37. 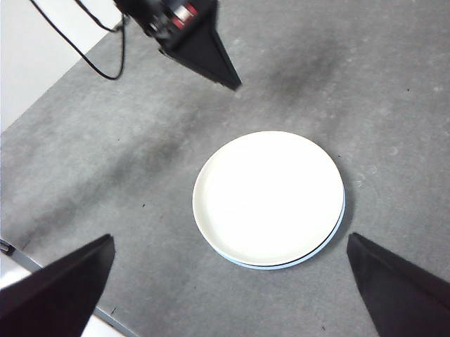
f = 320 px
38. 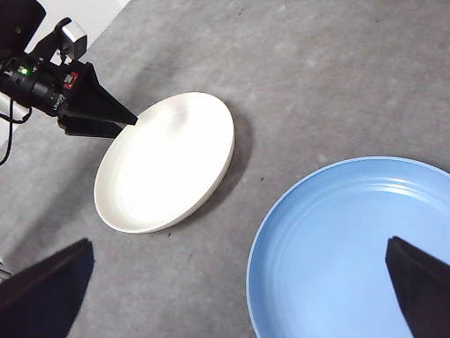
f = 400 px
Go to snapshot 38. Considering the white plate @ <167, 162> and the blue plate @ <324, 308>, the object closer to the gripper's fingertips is the blue plate.
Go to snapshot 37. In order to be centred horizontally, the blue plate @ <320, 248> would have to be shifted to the left.
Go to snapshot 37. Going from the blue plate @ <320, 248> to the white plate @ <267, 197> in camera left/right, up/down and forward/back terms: 0.055 meters to the left, 0.055 meters up and 0.070 meters forward.
